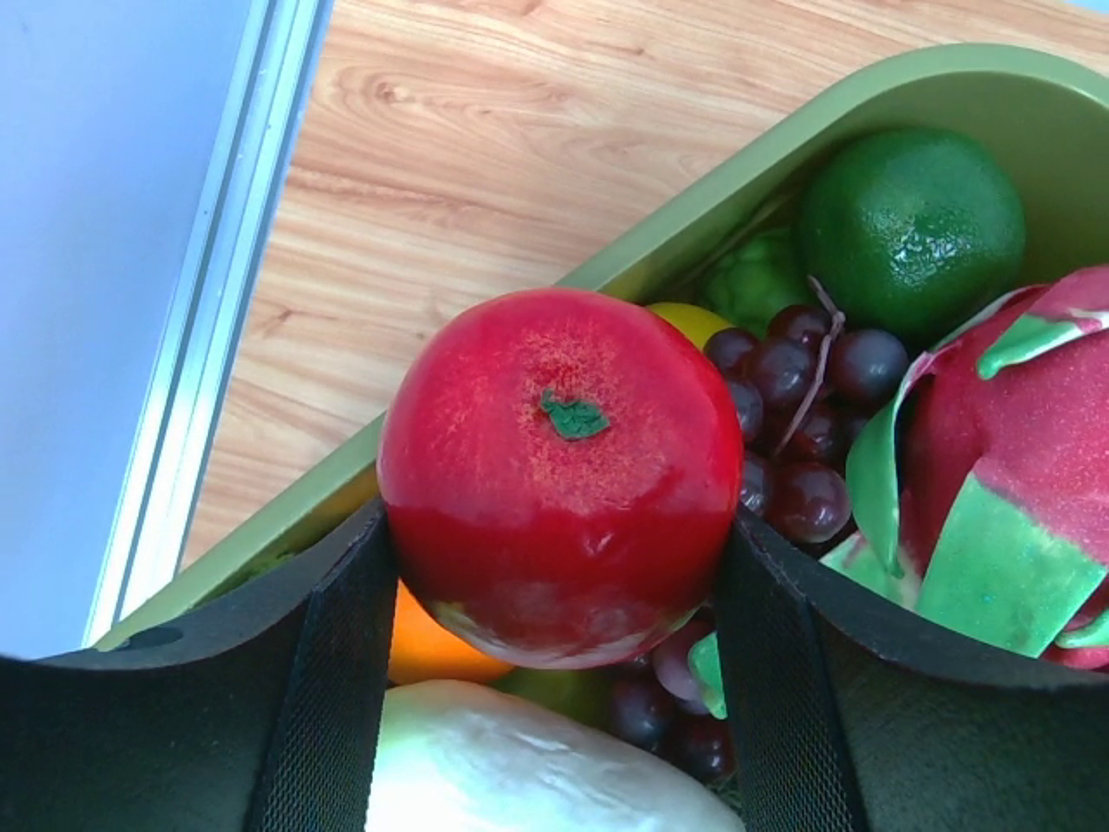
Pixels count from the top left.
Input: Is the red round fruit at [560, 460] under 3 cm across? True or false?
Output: false
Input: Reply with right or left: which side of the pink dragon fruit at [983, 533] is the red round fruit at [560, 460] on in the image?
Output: left
